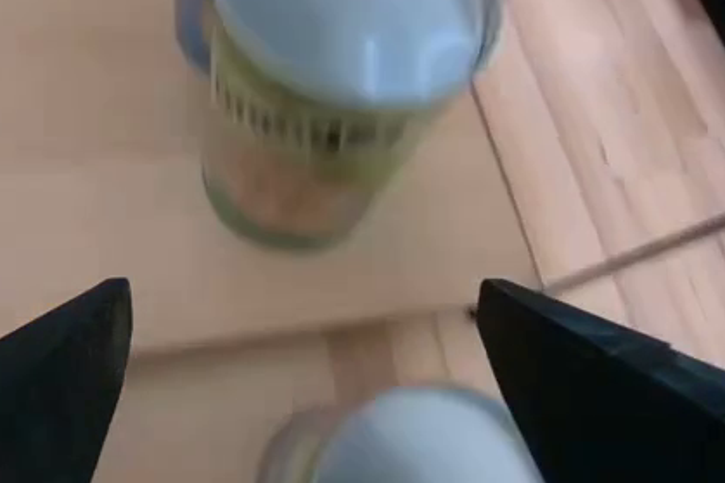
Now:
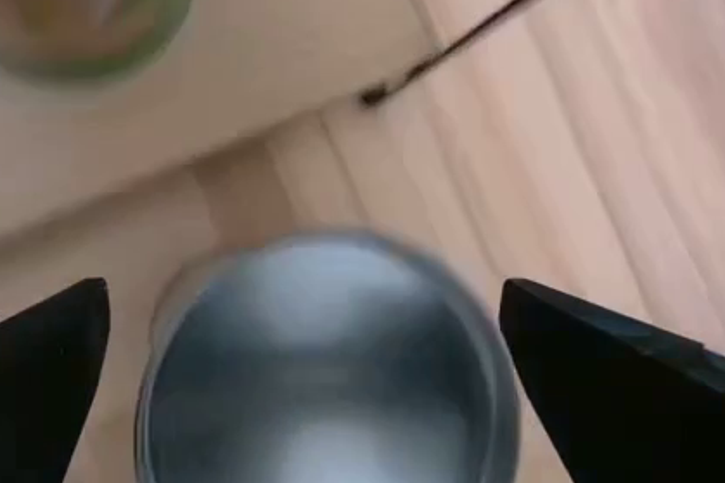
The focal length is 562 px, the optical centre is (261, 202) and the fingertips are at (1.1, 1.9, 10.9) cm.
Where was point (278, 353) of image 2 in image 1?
[390, 472]
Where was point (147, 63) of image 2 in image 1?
[327, 248]
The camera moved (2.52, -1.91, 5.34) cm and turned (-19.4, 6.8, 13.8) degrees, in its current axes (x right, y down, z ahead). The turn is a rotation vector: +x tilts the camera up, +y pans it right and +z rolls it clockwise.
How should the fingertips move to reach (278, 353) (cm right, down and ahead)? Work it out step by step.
In image 1: (390, 472)
Lens distortion: small
Without the rotation = (390, 472) rotated by (19.4, -6.8, -13.8) degrees = (346, 236)
Shift in y = 236 - 353 = -117 px
Pixels from centre = 236 - 202 = 34 px
Depth = (focal length * move down - pixels from centre * move ahead) / shift = (562 * (-1.91) - 34 * 5.34) / (-117) = (-1073.42 - 181.56) / (-117) = -1254.98 / (-117) = 10.7 cm
Right of the camera = (x - centre x) * depth / focal length = (278 - 261) * 10.7 / 562 = 0.3 cm
Down from the camera = (y - centre y) * depth / focal length = (353 - 202) * 10.7 / 562 = 2.9 cm
Offset = (right, down, depth) - fingertips = (0.3, 2.9, 10.7) - (1.1, 1.9, 10.9) = (-0.8, 1.0, -0.2) cm
Would the fingertips close on that exact spot? yes
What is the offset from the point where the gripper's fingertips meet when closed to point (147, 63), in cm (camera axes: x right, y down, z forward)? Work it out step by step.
In image 1: (327, 248)
Lens distortion: small
Without the rotation = (327, 248) rotated by (19.4, -6.8, -13.8) degrees = (247, 47)
Shift in x = 247 - 147 = 100 px
Pixels from centre = 247 - 261 = -14 px
Depth = (focal length * move right - pixels from centre * move ahead) / shift = (562 * 2.52 - (-14) * 5.34) / 100 = (1416.24 - (-74.76)) / 100 = 1491 / 100 = 14.9 cm
Right of the camera = (x - centre x) * depth / focal length = (147 - 261) * 14.9 / 562 = -3.0 cm
Down from the camera = (y - centre y) * depth / focal length = (63 - 202) * 14.9 / 562 = -3.7 cm
Offset = (right, down, depth) - fingertips = (-3.0, -3.7, 14.9) - (1.1, 1.9, 10.9) = (-4.1, -5.6, 4.0) cm
Would the fingertips close on that exact spot? no
